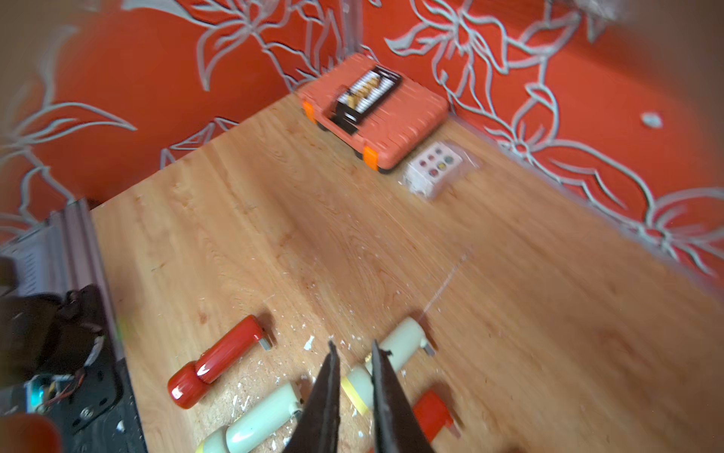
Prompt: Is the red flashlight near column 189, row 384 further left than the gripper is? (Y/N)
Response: Y

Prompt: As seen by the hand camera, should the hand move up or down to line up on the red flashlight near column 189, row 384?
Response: down

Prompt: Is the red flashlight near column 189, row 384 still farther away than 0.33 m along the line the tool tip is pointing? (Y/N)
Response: N

